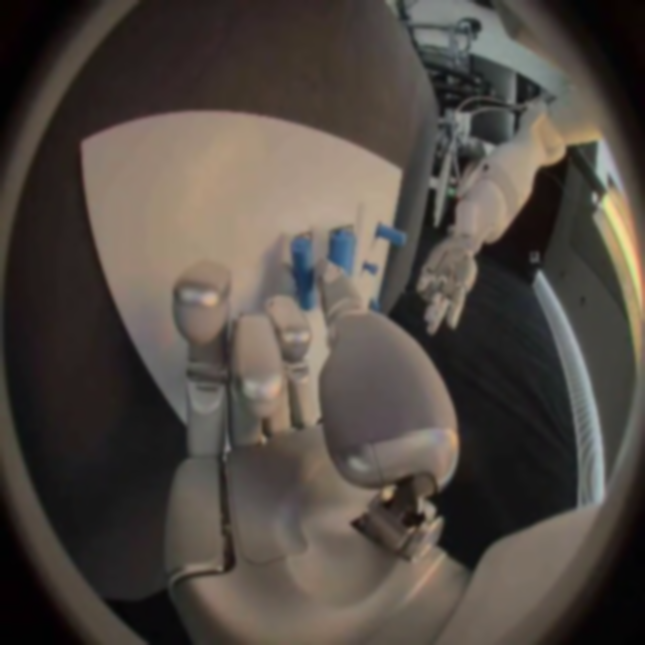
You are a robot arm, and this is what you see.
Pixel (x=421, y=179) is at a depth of 419 millimetres.
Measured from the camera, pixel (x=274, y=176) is 110 millimetres away.
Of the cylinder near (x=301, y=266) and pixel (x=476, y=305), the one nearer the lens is the cylinder near (x=301, y=266).
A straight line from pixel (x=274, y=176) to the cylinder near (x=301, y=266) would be 57 millimetres long.
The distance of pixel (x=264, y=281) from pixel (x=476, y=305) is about 1648 millimetres.
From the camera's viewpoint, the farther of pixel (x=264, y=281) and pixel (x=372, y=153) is pixel (x=372, y=153).
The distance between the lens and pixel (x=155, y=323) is 81 millimetres.
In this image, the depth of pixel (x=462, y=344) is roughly 935 millimetres.
